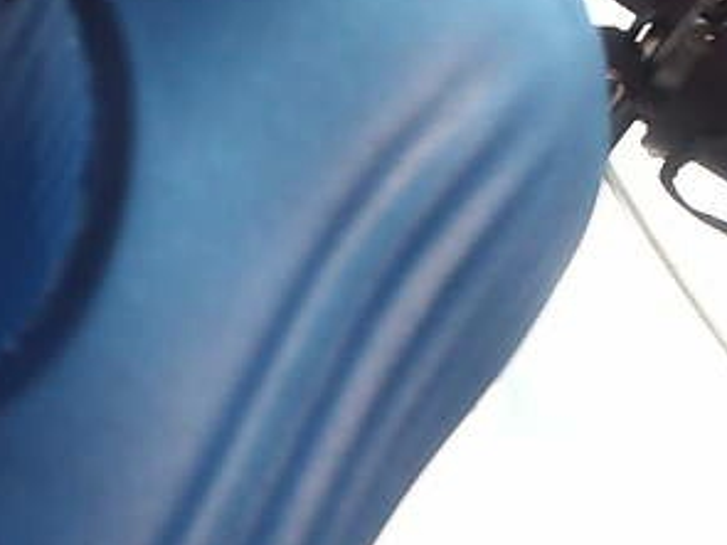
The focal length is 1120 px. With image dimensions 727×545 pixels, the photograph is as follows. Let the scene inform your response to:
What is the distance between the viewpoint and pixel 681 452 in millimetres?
544

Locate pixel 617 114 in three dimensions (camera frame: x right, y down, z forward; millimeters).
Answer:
(91, -57, 407)

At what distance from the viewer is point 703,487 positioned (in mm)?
550

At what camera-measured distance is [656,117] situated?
0.39m

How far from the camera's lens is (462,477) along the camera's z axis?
0.42m

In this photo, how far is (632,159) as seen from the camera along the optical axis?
0.60 metres

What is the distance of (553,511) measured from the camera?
45.8 cm

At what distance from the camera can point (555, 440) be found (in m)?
0.47

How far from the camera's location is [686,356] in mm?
578

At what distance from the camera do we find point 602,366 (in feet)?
1.70
